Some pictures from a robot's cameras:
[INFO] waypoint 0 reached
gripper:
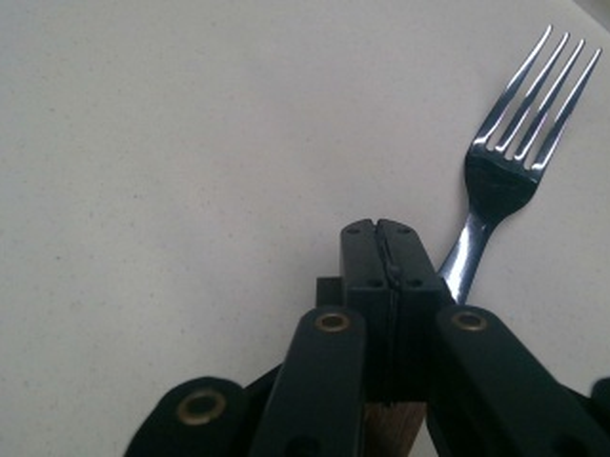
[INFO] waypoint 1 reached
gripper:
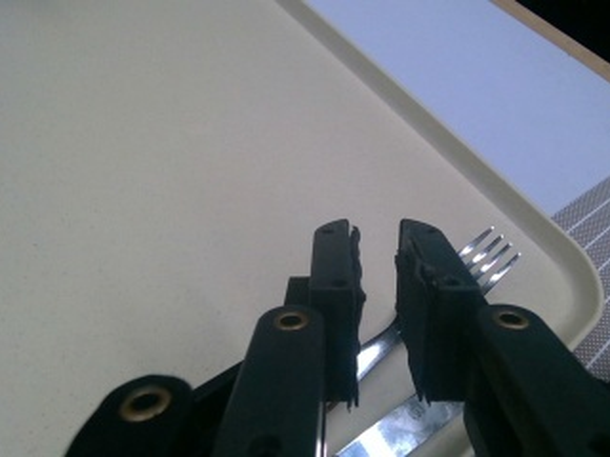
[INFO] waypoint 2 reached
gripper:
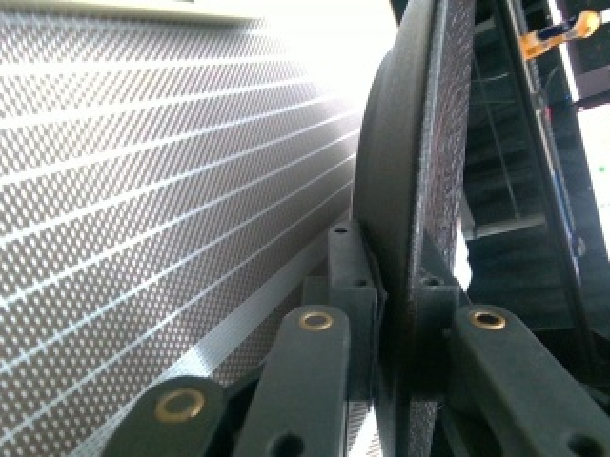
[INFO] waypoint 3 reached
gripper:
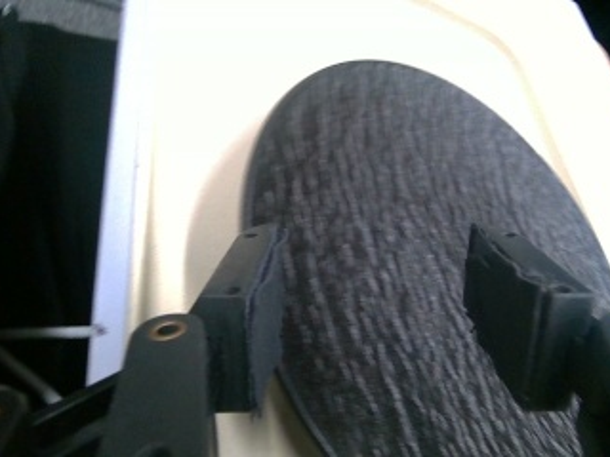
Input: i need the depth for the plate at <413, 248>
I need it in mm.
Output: 175 millimeters
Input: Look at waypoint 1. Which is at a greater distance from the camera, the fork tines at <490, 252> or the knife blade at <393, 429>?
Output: the fork tines
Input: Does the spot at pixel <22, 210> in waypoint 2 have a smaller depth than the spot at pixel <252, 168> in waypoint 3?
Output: yep
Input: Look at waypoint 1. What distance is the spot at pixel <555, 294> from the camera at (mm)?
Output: 191 millimeters
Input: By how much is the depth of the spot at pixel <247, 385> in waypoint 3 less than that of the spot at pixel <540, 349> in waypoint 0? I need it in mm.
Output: 32 millimeters
